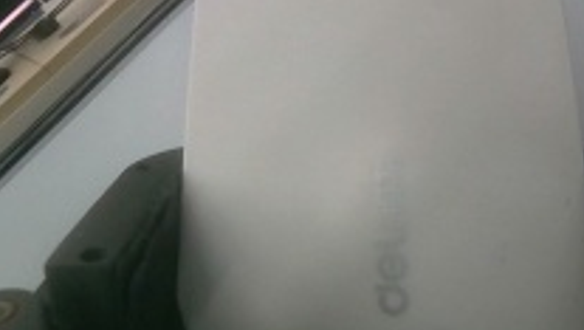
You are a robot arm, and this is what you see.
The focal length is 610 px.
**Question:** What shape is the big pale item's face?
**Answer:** Roughly rectangular

**Question:** From the camera, how far is the spot at column 379, row 196? No need to be exact.
**Answer:** The spot at column 379, row 196 is at a depth of 9cm.

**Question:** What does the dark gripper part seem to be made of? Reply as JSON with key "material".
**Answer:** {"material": "plastic"}

**Question:** what depth is the spot at column 136, row 246 at
No need to be exact.
**Answer:** The spot at column 136, row 246 has a depth from the camera of 7cm.

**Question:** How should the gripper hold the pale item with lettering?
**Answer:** Gently, by its opposite side edges

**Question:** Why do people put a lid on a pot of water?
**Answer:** So it boils faster

